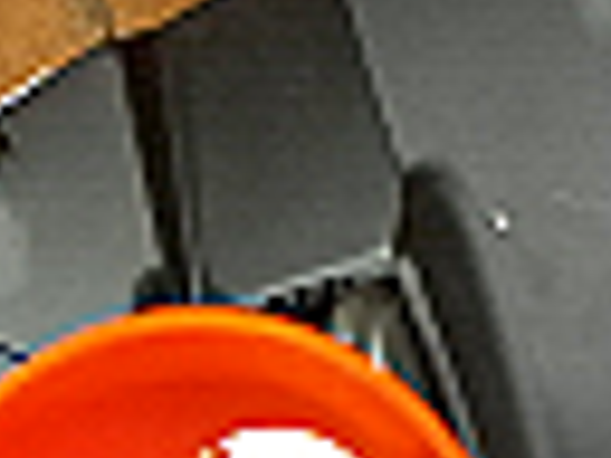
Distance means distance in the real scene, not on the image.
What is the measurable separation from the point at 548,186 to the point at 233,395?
34.1cm

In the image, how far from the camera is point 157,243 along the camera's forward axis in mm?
605

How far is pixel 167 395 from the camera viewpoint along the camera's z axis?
163mm

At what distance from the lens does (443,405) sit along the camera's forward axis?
1.525ft

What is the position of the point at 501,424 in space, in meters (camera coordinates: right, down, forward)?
(0.106, 0.105, 0.479)

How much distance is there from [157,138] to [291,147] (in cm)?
11.3

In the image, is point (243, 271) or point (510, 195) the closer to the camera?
point (510, 195)

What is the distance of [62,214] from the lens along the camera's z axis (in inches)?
25.56

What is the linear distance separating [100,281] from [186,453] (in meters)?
0.474

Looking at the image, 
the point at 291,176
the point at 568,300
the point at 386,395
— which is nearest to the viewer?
the point at 386,395

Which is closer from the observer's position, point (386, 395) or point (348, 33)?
point (386, 395)

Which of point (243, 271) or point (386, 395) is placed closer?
point (386, 395)

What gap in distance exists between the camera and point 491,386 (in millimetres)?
480

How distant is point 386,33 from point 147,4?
0.498 metres

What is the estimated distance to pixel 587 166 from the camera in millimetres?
459

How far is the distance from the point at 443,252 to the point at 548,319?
6.6 cm

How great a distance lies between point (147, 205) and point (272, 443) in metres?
0.455

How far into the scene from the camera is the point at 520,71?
473 mm

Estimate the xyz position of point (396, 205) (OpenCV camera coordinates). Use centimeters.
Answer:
(5.5, -1.5, 52.5)

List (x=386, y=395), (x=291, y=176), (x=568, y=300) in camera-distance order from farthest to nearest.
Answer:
(x=291, y=176), (x=568, y=300), (x=386, y=395)

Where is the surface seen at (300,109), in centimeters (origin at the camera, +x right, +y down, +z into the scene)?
(-0.3, -8.0, 56.9)

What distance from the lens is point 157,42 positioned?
0.652 metres

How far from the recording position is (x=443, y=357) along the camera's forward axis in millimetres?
473
